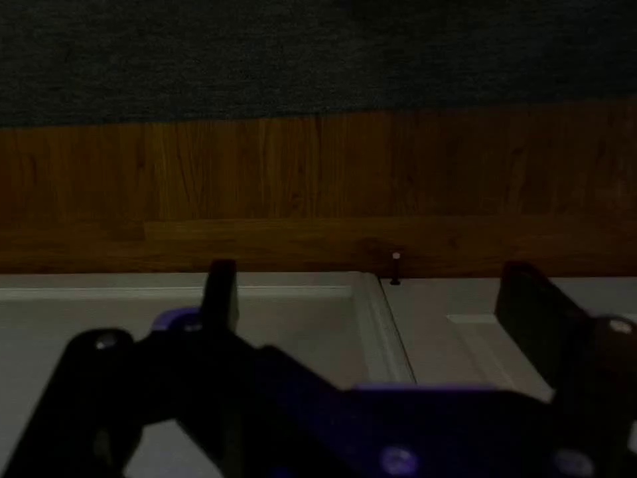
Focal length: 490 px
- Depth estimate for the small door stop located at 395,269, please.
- 121.1 cm
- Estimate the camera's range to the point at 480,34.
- 109.3 cm
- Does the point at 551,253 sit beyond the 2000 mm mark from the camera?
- no
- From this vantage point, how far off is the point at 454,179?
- 119.7 cm
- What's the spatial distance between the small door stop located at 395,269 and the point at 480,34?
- 55.8 cm
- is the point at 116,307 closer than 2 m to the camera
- yes
